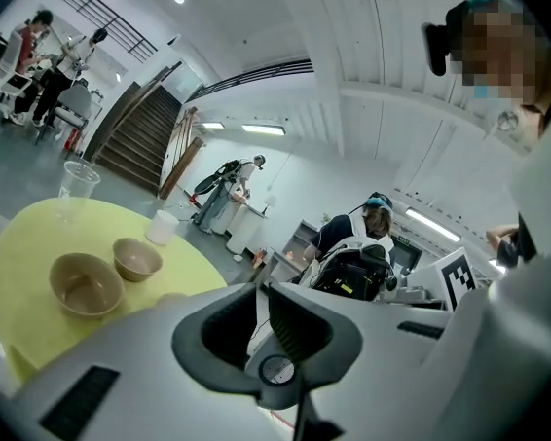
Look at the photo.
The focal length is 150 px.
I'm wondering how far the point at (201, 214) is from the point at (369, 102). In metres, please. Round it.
Just about 2.89 m.
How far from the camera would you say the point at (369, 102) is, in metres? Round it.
That's 1.34 m.
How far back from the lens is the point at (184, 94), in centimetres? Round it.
That's 433 cm.
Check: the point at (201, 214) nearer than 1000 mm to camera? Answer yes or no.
no
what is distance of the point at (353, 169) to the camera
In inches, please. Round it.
Maybe 88 in.
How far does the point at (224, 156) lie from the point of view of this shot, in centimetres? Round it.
Close to 377 cm.
